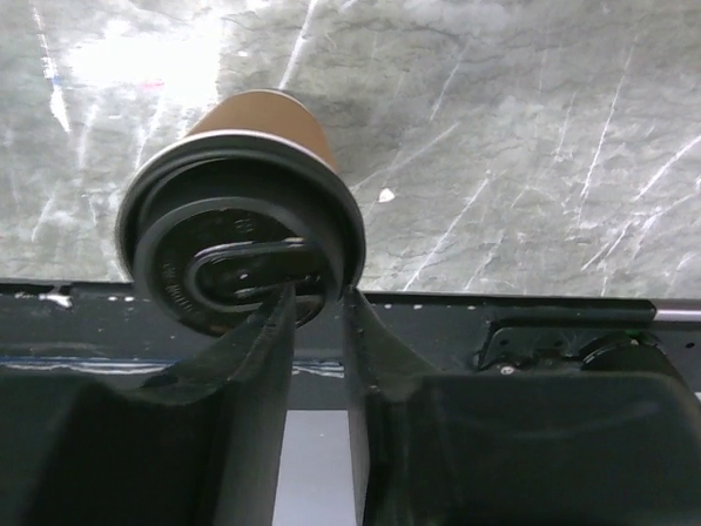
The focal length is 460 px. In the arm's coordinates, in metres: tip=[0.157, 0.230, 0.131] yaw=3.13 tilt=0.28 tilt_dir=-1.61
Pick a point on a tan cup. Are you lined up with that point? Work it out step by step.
Tan cup: at (269, 112)
Going straight down, the gripper lands at: (318, 282)
Offset right in the image ≈ -0.021 m
Offset up in the image ≈ 0.037 m
Image right, in the arm's axes = (cos(yaw), sin(yaw)) = (cos(3.13), sin(3.13)) = (-1.000, 0.012)
Image up, in the arm's axes = (-sin(yaw), cos(yaw)) = (-0.012, -1.000)
Move = offset right × image right + offset up × image up = -0.021 × (-1.000, 0.012) + 0.037 × (-0.012, -1.000) = (0.021, -0.037) m
Goal = tip + move = (0.157, 0.230) + (0.021, -0.037) = (0.178, 0.193) m
Length of the move = √(0.021² + (-0.037)²) = 0.043 m
Lined up (within 0.02 m)? 0.043 ≥ 0.02, so no
